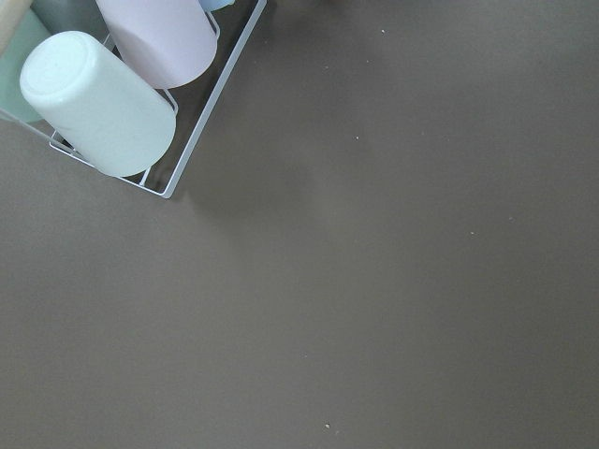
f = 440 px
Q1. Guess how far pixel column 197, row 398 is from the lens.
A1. Pixel column 197, row 398 has a depth from the camera of 38.3 centimeters.

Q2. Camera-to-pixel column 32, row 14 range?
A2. The estimated depth of pixel column 32, row 14 from the camera is 28.9 centimeters.

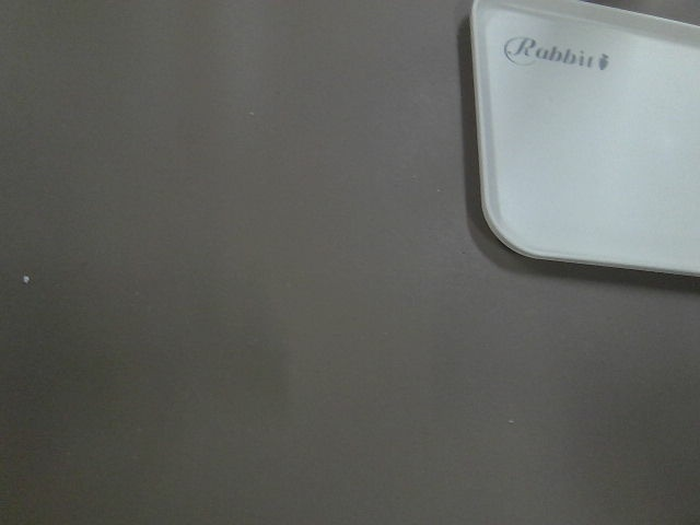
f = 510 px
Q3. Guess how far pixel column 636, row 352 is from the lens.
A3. Pixel column 636, row 352 has a depth from the camera of 31.5 centimeters.

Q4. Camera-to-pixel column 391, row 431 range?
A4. The estimated depth of pixel column 391, row 431 from the camera is 27.1 centimeters.

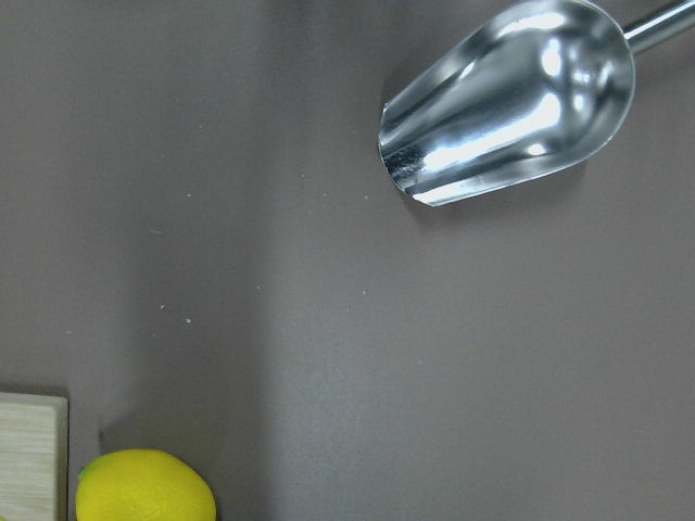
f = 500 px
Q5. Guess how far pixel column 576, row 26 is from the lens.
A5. Pixel column 576, row 26 has a depth from the camera of 29.1 centimeters.

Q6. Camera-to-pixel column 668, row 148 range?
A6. The estimated depth of pixel column 668, row 148 from the camera is 33.3 centimeters.

